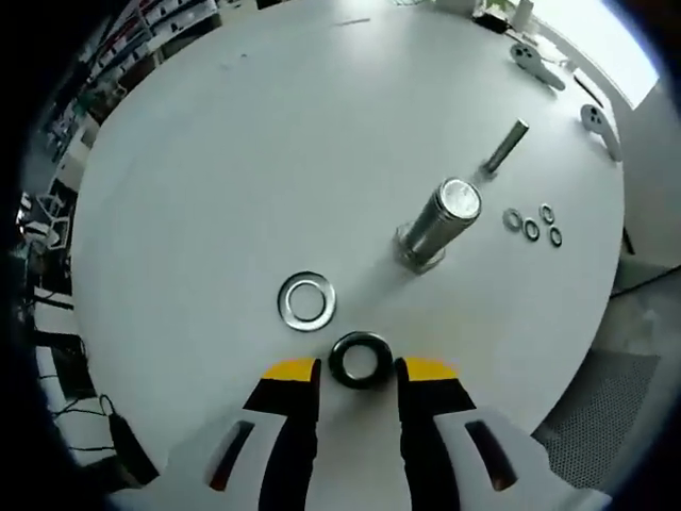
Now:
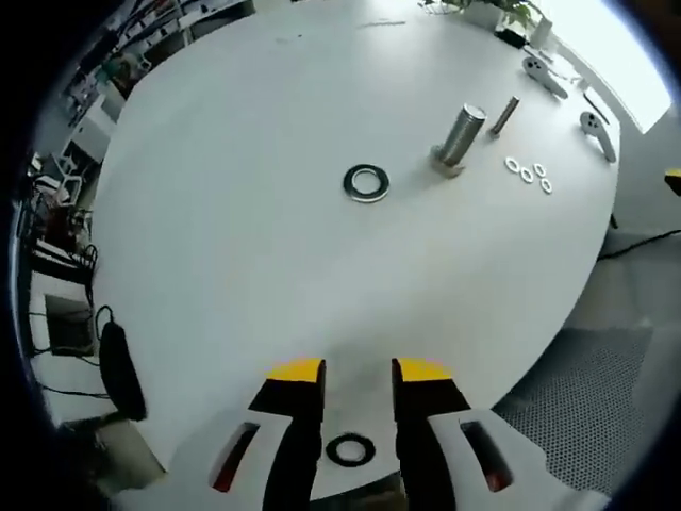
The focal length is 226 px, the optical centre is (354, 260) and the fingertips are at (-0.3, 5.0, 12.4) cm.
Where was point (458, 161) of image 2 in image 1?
[430, 256]
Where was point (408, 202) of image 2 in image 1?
[365, 316]
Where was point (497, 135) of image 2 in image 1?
[493, 174]
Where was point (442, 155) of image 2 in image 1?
[407, 247]
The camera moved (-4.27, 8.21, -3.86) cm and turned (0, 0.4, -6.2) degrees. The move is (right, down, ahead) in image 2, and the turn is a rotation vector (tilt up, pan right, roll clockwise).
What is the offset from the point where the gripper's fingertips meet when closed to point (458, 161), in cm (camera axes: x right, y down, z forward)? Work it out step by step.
Same point in image 1: (430, 256)
Lens distortion: too large to triangulate
Depth by eye ≈ 15.9 cm
Right of the camera ≈ 8.5 cm
Down from the camera ≈ -8.1 cm
Offset = (right, down, depth) − fingertips = (8.5, -8.1, 15.9) − (-0.3, 5.0, 12.4) = (8.8, -13.1, 3.5) cm
Between the fingers? no
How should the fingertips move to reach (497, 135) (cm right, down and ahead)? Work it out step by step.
Same point in image 1: (493, 174)
Lens distortion: too large to triangulate
Depth by eye ≈ 19.3 cm
Right of the camera ≈ 16.5 cm
Down from the camera ≈ -14.4 cm
Offset = (right, down, depth) − fingertips = (16.5, -14.4, 19.3) − (-0.3, 5.0, 12.4) = (16.8, -19.4, 6.9) cm
Between the fingers? no
